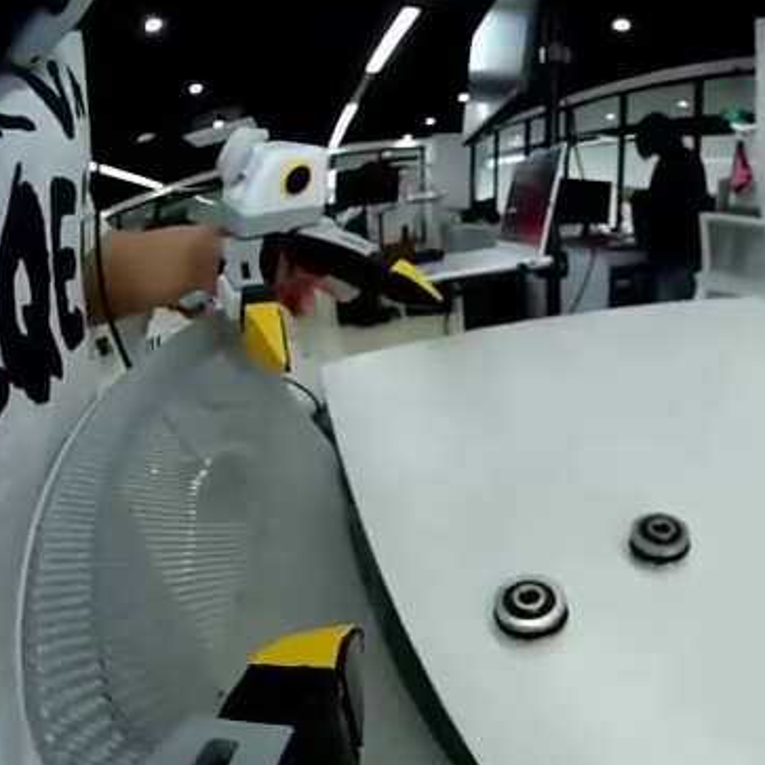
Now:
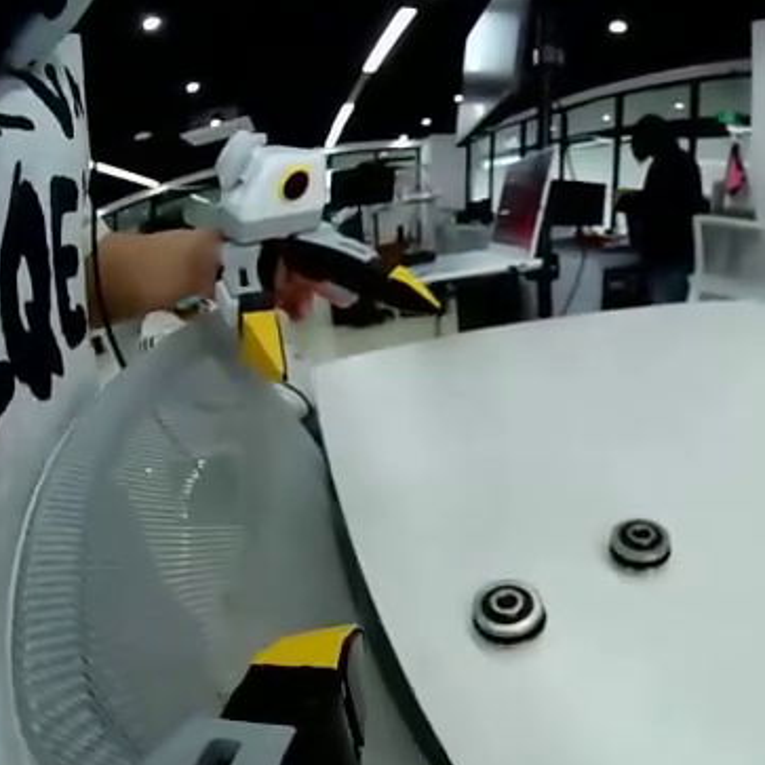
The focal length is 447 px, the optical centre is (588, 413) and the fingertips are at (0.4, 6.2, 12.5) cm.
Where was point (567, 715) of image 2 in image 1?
[590, 710]
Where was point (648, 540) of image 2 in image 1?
[667, 534]
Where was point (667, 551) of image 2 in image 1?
[686, 545]
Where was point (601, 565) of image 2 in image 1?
[622, 560]
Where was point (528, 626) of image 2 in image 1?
[550, 622]
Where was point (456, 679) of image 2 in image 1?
[477, 675]
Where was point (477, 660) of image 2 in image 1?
[498, 656]
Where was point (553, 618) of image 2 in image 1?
[574, 614]
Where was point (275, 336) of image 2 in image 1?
[277, 328]
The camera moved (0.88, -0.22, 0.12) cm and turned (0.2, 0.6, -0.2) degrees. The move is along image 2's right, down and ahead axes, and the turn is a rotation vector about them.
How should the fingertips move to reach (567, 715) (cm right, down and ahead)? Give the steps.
In image 1: (590, 710)
Lens distortion: too large to triangulate
Depth: about 19.4 cm
Right of the camera: about -1.1 cm
Down from the camera: about 15.7 cm
From the fingertips = (right, down, depth) - fingertips = (-1.1, 15.7, 19.4) - (0.4, 6.2, 12.5) = (-1.5, 9.5, 6.9) cm
Is that point where the fingertips would close? no
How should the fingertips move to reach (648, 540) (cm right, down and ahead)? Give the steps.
In image 1: (667, 534)
Lens distortion: too large to triangulate
Depth: about 29.4 cm
Right of the camera: about 4.0 cm
Down from the camera: about 8.6 cm
From the fingertips = (right, down, depth) - fingertips = (4.0, 8.6, 29.4) - (0.4, 6.2, 12.5) = (3.6, 2.4, 16.9) cm
Is that point where the fingertips would close? no
